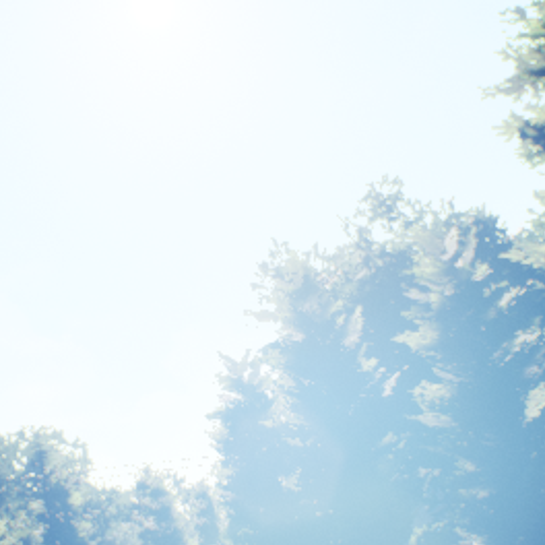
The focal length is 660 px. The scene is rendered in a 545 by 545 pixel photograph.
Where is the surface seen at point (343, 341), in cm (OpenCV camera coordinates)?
(235, 249, 2207)

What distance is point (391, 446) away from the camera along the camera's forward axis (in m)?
19.6

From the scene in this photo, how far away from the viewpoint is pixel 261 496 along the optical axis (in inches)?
887

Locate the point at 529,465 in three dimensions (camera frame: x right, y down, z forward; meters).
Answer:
(5.98, 4.60, 15.05)

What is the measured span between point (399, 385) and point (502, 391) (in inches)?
983

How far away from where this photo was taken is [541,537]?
14955mm

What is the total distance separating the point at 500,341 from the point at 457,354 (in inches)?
51.1

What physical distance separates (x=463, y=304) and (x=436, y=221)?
91.9 feet

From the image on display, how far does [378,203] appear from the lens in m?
41.1

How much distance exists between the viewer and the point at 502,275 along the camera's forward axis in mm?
39342

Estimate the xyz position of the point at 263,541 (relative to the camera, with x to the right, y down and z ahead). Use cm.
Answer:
(-34, 950, 2190)

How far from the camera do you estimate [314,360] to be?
67.8ft

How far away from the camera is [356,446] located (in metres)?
19.2

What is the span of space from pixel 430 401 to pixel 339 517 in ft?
15.3

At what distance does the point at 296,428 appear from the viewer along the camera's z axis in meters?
21.1

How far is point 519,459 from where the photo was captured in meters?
16.5
